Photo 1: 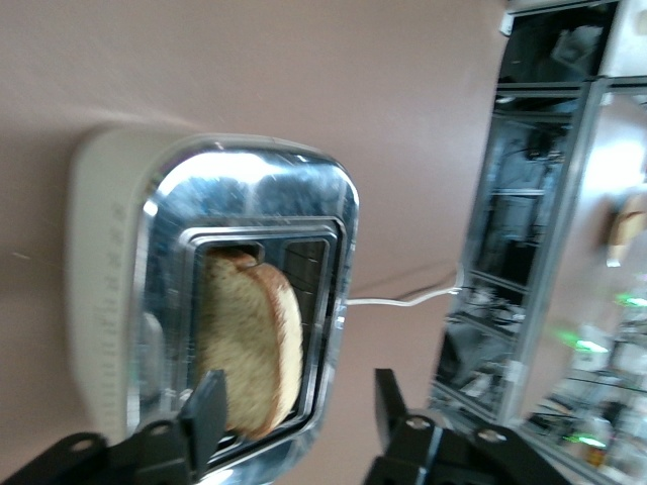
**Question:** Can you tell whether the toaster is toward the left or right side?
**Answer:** left

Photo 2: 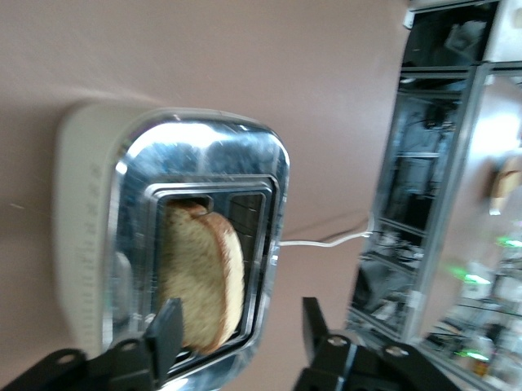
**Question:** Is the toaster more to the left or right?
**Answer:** left

